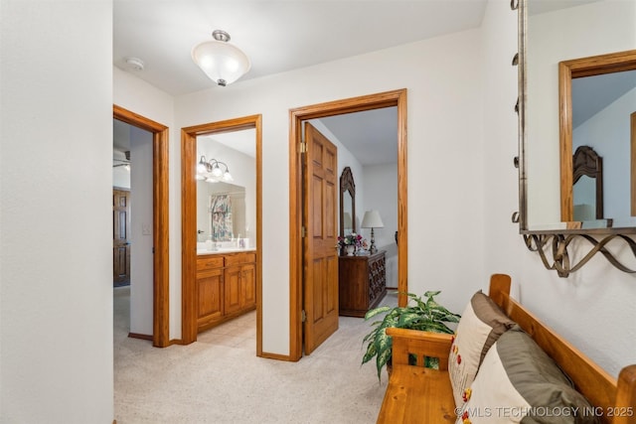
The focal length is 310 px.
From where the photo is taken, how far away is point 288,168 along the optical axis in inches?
101

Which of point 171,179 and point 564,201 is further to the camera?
point 171,179

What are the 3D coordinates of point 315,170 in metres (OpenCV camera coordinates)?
(-0.02, -0.39, 2.88)

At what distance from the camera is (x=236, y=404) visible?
75.0 inches

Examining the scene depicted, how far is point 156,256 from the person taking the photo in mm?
2912

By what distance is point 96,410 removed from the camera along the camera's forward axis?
1354 mm

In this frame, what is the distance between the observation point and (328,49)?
2287mm

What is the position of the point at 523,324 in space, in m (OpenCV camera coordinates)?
(0.67, 0.37, 1.00)

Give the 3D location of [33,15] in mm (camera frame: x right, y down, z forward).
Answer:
(-986, -682, 1062)

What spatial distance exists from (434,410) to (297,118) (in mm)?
2193

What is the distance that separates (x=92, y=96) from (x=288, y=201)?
58.3 inches

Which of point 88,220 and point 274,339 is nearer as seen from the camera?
point 88,220

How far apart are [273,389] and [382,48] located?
255 centimetres

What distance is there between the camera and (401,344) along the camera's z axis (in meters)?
1.50

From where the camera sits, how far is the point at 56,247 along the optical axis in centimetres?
114

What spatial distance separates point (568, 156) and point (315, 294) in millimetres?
2304

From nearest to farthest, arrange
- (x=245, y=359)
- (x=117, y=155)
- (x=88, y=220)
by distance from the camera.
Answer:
(x=88, y=220), (x=245, y=359), (x=117, y=155)

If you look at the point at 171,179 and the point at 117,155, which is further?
the point at 117,155

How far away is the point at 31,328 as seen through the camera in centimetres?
103

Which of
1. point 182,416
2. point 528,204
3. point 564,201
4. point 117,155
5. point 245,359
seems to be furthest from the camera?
point 117,155

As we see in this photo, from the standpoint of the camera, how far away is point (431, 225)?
2.13 m

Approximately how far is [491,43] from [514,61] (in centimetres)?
63

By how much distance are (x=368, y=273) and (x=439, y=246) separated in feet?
6.38
